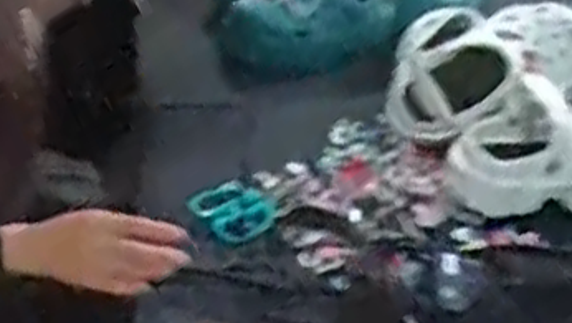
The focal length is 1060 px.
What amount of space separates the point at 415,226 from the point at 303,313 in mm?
161

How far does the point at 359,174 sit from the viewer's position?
119.9 centimetres

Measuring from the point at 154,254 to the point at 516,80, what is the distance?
1.545 ft

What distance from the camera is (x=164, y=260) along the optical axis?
3.245ft

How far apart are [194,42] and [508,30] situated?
0.419 metres

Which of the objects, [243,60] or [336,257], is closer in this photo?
[336,257]

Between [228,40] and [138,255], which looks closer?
[138,255]

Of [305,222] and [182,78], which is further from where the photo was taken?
[182,78]

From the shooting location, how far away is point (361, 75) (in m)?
1.470

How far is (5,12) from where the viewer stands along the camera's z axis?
1.116 meters

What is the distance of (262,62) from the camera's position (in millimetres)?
1429

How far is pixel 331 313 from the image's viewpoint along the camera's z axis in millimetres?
1029

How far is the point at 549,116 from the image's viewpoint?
3.786 ft

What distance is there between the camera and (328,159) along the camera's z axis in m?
1.219

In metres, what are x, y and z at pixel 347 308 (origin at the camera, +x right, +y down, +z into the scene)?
(0.060, 0.143, 1.033)

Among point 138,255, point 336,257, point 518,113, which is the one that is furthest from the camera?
point 518,113

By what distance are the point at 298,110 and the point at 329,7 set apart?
147 mm

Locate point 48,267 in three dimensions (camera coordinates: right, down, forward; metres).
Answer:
(-0.226, 0.101, 0.996)

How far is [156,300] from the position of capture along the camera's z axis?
99.0cm

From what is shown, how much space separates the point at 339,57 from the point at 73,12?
0.369 meters

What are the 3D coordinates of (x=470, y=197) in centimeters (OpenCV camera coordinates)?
(19.8, 3.9, 115.8)

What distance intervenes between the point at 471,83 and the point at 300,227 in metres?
0.271

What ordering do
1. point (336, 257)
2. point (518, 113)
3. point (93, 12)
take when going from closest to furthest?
1. point (336, 257)
2. point (518, 113)
3. point (93, 12)
